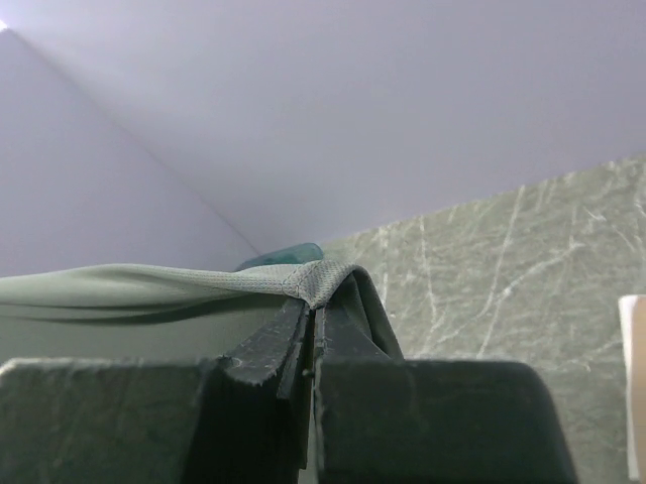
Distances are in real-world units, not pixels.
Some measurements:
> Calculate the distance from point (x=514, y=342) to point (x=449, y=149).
roughly 41 cm
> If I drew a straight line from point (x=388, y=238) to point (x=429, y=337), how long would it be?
roughly 33 cm
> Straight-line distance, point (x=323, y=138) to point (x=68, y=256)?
roughly 63 cm
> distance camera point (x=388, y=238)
roughly 101 cm
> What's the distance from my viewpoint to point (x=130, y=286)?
roughly 25 cm
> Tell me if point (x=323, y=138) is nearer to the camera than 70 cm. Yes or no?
no
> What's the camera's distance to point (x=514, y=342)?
roughly 64 cm
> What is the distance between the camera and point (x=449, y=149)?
roughly 83 cm
